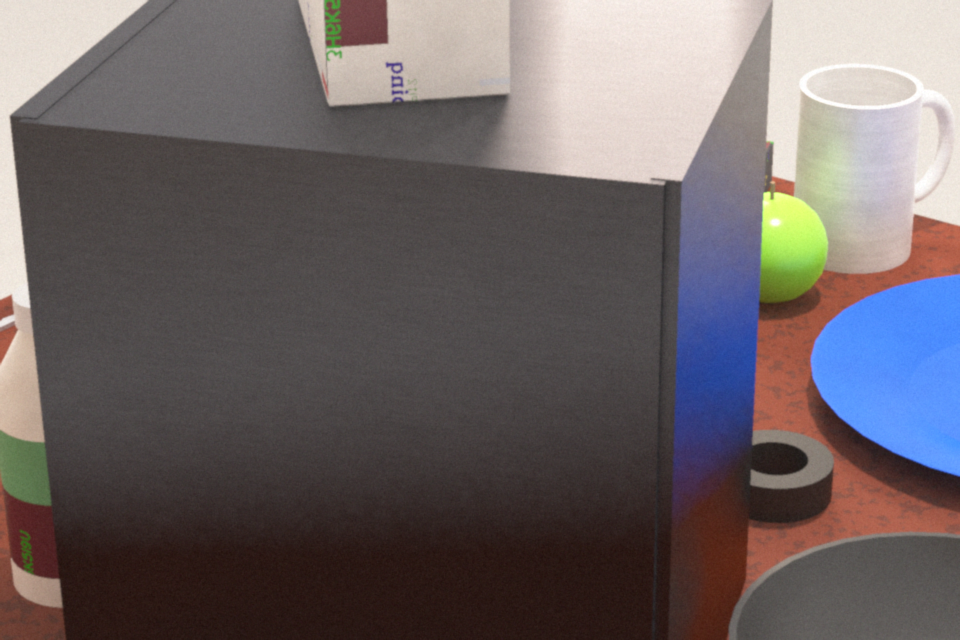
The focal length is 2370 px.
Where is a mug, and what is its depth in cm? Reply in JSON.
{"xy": [866, 161], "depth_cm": 132.7}
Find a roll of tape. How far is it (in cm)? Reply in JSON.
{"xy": [789, 477], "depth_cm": 111.8}
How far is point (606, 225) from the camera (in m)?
0.798
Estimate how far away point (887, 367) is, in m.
1.238
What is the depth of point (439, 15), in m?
0.842
